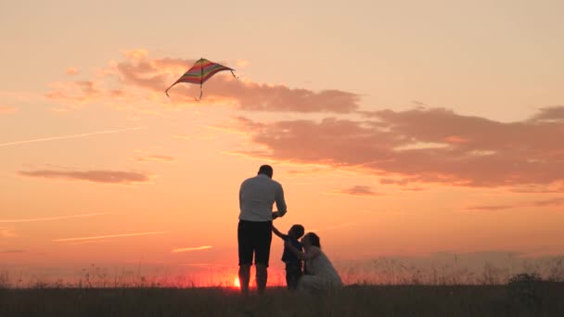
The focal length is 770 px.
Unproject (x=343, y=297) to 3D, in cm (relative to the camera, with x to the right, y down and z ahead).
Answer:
(91, 206, 1143)

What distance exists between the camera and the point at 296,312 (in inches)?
389

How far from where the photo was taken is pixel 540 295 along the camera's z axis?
1149cm

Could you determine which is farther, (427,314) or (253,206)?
(253,206)

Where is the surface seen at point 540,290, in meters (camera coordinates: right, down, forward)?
(3.87, 1.98, 11.58)

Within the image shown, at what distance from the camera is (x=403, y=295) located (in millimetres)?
11875

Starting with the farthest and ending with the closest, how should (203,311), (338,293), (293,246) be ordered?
(293,246) > (338,293) > (203,311)

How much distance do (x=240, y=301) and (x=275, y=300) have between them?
0.55 metres

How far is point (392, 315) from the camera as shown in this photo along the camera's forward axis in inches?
385

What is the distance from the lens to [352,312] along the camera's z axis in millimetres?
9836

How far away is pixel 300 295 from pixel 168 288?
2609 millimetres

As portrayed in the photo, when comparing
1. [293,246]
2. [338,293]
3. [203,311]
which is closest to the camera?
[203,311]

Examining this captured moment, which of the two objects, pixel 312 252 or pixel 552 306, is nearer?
pixel 552 306

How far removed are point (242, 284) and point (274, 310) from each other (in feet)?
10.3

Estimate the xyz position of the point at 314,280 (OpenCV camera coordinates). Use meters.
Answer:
(0.56, 2.08, 13.17)

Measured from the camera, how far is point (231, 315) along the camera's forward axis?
9.59 m

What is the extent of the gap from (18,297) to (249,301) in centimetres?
341

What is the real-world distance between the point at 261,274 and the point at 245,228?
0.85 m

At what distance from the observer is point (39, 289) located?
44.2ft

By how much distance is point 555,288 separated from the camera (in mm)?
12539

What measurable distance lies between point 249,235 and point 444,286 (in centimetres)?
405

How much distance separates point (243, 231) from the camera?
1320cm

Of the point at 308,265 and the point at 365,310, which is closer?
the point at 365,310
